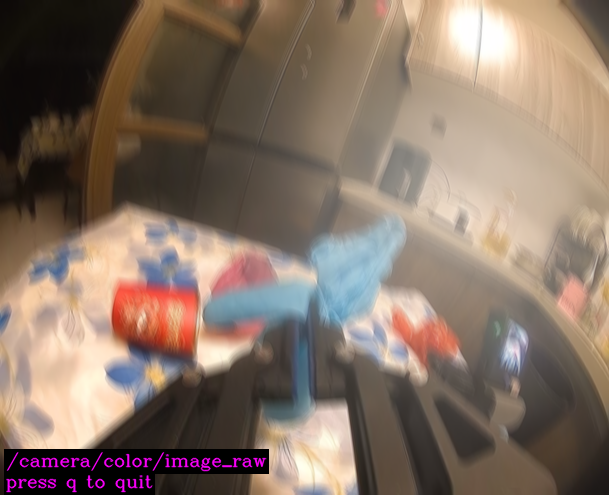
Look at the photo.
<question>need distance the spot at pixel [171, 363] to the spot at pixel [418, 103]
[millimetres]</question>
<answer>1614 mm</answer>
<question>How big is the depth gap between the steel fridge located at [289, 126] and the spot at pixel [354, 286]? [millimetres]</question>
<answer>676 mm</answer>
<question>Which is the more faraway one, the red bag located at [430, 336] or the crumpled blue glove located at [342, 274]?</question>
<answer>the red bag</answer>
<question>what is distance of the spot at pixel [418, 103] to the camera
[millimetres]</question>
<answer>1122 mm</answer>
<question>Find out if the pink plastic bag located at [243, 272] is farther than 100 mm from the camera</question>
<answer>yes</answer>
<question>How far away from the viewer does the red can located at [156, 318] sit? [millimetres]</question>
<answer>161 mm</answer>
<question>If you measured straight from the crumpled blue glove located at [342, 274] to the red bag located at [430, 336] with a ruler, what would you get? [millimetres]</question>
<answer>265 mm</answer>
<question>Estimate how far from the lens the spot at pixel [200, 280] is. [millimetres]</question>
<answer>312 mm</answer>
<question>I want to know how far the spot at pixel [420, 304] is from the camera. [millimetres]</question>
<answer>516 mm</answer>
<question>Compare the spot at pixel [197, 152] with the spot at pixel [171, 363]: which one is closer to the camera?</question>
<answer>the spot at pixel [171, 363]</answer>
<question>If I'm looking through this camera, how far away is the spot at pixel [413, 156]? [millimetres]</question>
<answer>1034 mm</answer>
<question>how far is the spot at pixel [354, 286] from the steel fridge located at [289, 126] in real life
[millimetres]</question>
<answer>845 mm</answer>
